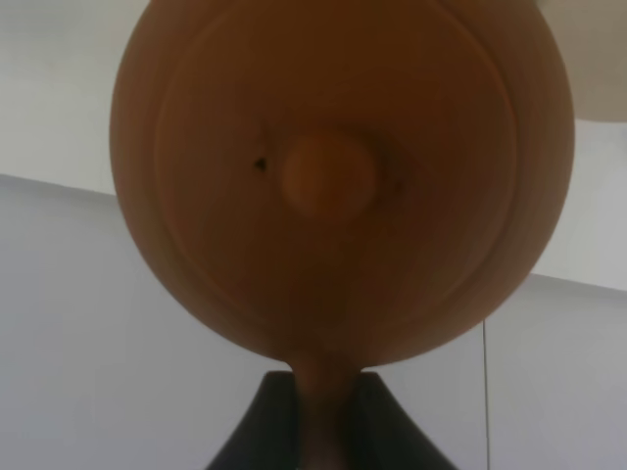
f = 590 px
**Does pixel (x=31, y=430) lie beyond 0.8m of the camera?**
no

**Is it pixel (x=509, y=430) or pixel (x=593, y=211) that's farther from the camera?**
pixel (x=509, y=430)

**What's the camera's distance to pixel (x=618, y=316)? Answer in meters. Round it.**
approx. 0.38m

**How far away does pixel (x=87, y=454) sit from the point where this was shot? Answer in meters. Round it.**
approx. 0.37m

**What depth does the camera see pixel (x=586, y=415) at? Answer in meters. Round it.**
approx. 0.38m

